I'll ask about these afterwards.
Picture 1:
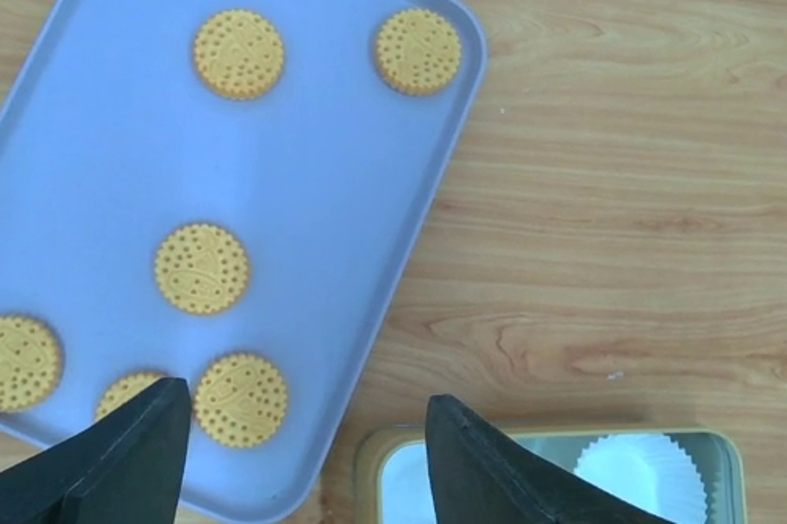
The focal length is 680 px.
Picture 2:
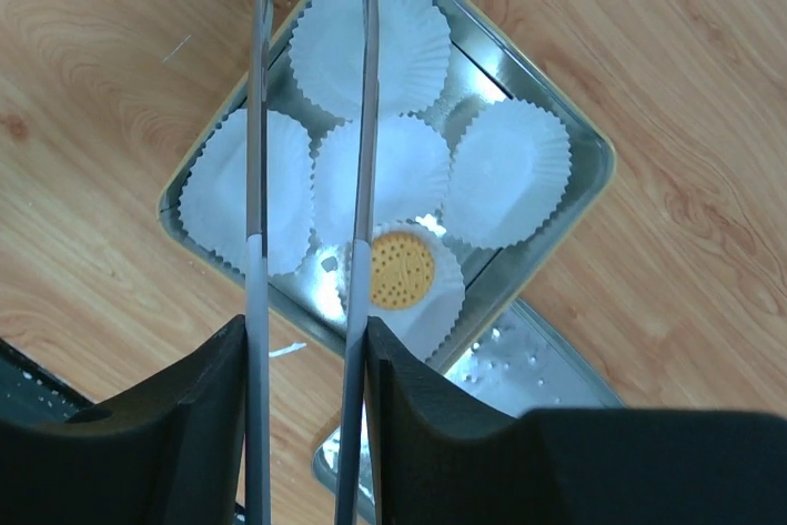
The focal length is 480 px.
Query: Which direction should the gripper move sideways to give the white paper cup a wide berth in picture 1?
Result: left
